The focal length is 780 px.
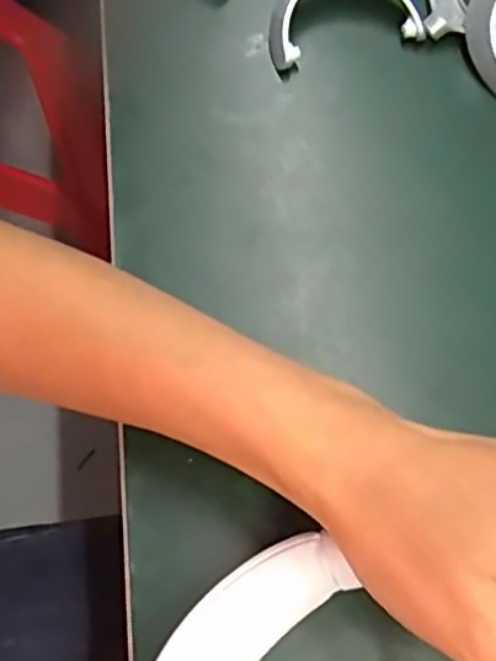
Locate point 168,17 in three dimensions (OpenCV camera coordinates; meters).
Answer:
(-0.039, -0.152, 0.375)

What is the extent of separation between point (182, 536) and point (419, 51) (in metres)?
0.248

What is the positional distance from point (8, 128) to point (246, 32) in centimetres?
95.3

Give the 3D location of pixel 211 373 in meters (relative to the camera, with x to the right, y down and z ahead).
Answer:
(-0.012, 0.014, 0.247)

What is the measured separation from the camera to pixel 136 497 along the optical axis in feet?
0.959

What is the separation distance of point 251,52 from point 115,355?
0.182 m

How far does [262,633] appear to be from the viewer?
0.849 feet

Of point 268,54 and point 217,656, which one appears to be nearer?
point 217,656

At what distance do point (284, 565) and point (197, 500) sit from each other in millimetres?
49

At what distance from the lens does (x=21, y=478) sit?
3.472ft

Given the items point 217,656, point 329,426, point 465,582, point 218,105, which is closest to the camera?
point 465,582

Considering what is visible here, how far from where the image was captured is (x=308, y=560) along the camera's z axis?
260mm

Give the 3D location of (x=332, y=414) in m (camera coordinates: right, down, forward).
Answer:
(0.025, 0.025, 0.233)

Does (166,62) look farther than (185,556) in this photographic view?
Yes

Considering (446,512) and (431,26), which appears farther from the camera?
(431,26)

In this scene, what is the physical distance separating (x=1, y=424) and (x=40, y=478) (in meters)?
0.091

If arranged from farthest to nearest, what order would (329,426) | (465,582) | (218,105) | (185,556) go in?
(218,105), (185,556), (329,426), (465,582)

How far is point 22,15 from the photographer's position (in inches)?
29.49

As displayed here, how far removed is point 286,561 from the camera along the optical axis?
0.261 metres

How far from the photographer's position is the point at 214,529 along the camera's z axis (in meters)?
0.293

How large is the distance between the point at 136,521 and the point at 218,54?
21.4 cm

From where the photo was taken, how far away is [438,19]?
0.365 m

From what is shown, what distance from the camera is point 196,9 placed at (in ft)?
1.235
